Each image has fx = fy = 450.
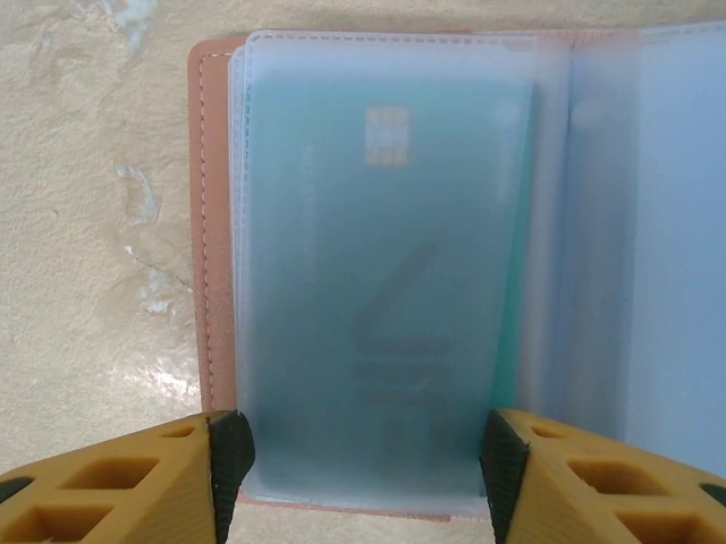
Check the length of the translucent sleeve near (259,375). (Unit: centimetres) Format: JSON {"value_cm": 10.0}
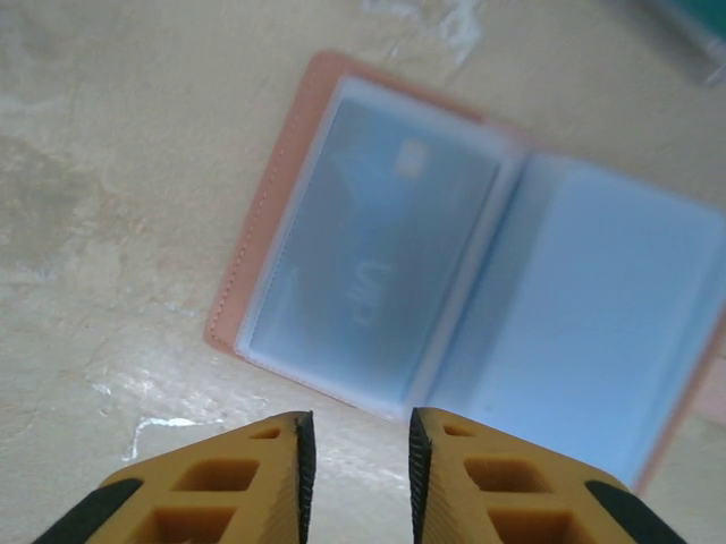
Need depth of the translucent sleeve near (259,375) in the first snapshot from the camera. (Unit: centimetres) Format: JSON {"value_cm": 9.4}
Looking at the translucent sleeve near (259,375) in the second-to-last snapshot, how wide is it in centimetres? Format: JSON {"value_cm": 5.9}
